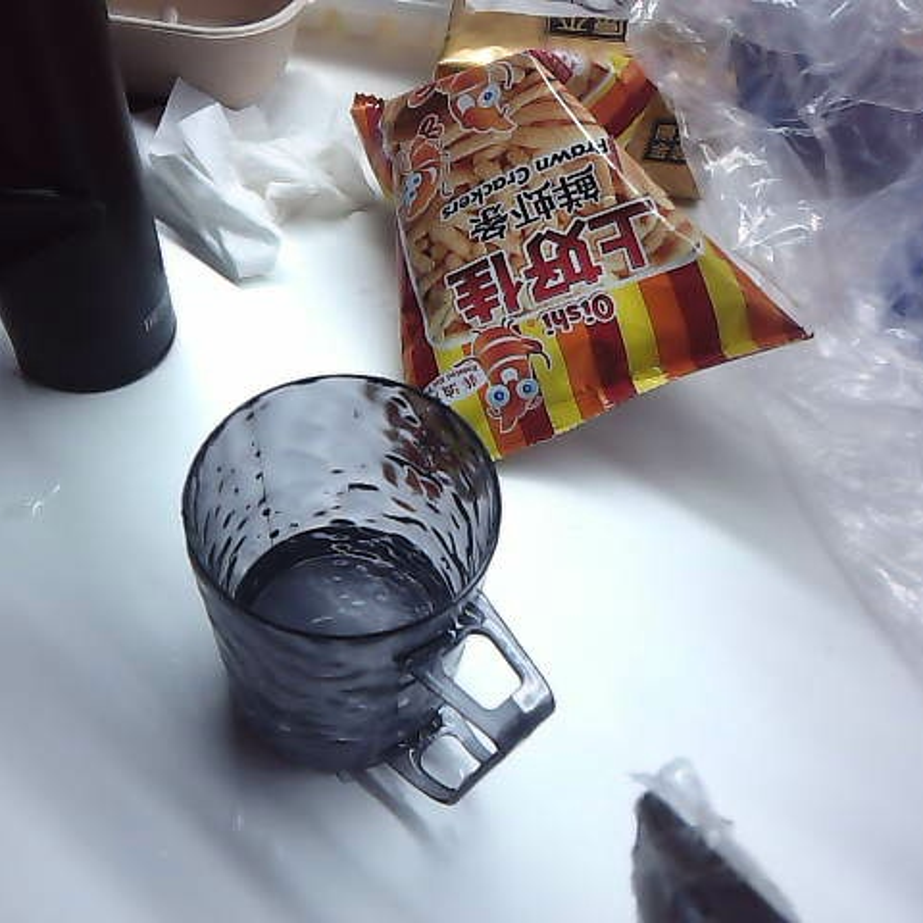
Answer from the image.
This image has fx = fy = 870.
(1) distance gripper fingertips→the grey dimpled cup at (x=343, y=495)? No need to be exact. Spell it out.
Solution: One hundred seventy-nine millimetres
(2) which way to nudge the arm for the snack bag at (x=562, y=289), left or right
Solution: Right
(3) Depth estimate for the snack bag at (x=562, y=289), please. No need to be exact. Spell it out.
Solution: Three hundred nineteen millimetres
